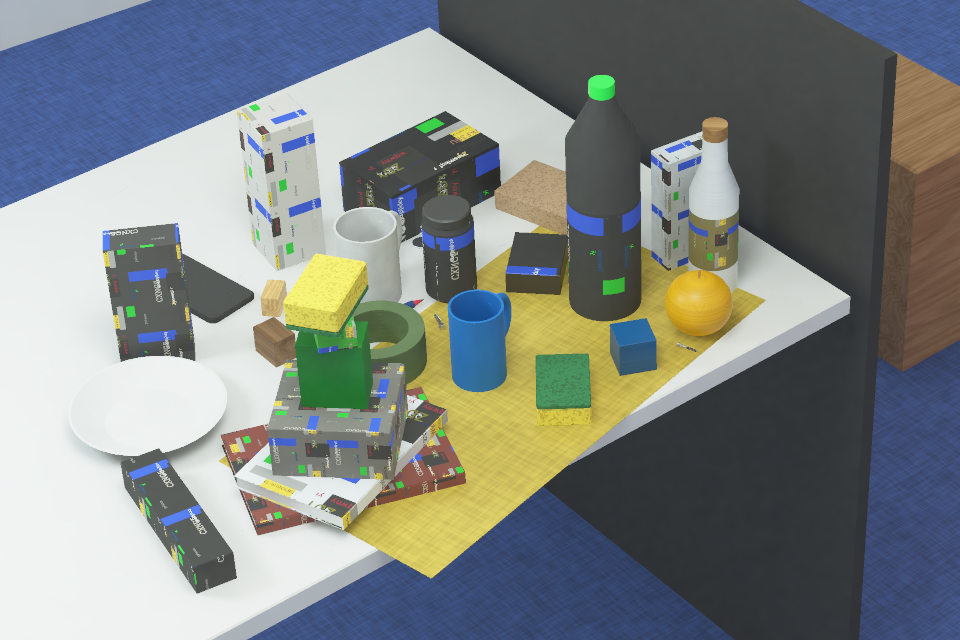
the bottle at (603, 207) distance to camera ... 9.6 ft
camera-to-box at (339, 430) distance ... 8.9 ft
the spot at (451, 293)/the spot at (568, 473) farther from lens ... the spot at (568, 473)
camera range to the spot at (252, 218) ... 10.3 ft
the cube at (633, 347) to the bottle at (603, 207) dist ... 0.5 ft
the cube at (633, 347) range from camera ... 9.6 ft
the spot at (651, 85) camera distance ... 10.7 ft
